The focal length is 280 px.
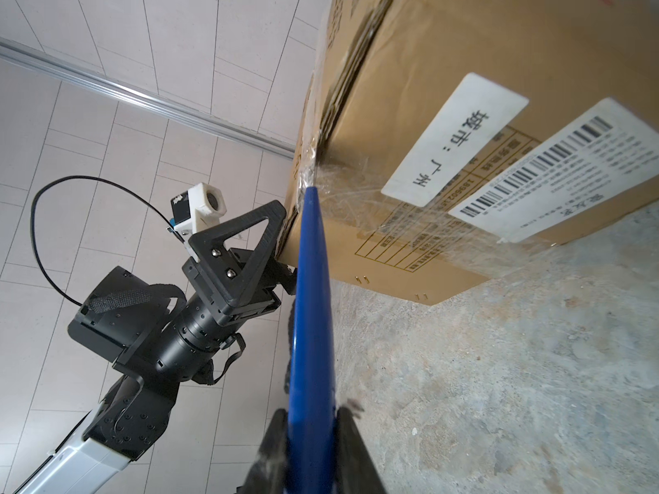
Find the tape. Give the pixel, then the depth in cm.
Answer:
[374, 201], 18.5 cm

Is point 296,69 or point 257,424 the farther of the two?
point 257,424

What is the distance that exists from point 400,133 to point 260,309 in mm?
189

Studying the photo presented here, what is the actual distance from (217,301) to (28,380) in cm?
67.1

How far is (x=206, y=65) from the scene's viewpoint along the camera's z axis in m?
0.636

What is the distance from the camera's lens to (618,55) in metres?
0.115

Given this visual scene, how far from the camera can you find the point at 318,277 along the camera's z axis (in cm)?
10.2

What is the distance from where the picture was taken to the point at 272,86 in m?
0.678

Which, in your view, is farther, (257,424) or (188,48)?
(257,424)

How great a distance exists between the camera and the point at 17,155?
0.600m

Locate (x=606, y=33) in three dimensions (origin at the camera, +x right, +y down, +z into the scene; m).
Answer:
(0.095, -0.069, 0.111)

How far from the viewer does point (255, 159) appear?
836 mm

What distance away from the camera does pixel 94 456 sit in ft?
0.774

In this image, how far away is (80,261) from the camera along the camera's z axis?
0.608 meters

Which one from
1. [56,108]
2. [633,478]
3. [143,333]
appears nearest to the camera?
[633,478]

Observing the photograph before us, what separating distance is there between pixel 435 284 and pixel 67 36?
2.874 feet

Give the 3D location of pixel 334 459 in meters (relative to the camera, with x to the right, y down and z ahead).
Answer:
(0.001, 0.052, 0.070)

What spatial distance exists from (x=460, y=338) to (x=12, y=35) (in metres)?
1.038
